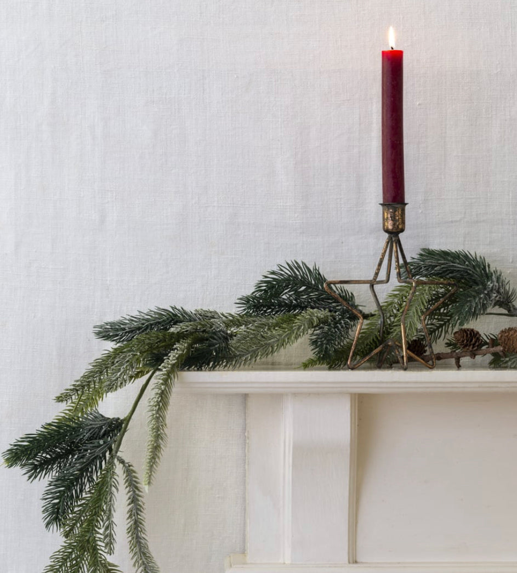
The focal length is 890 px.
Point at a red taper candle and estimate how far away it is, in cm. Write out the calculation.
Location: (392, 124)
Opposite edges: (392, 28), (393, 202)
Apparent size = √((393 - 392)² + (202 - 28)²) = 174 px
Physical size ≈ 17.3 cm
Distance from the camera = focal length × physical size / apparent size = 890 × 17.3 / 174 = 88.5 cm
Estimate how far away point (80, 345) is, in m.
1.030
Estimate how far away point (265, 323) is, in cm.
92.4
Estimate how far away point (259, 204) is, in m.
1.033
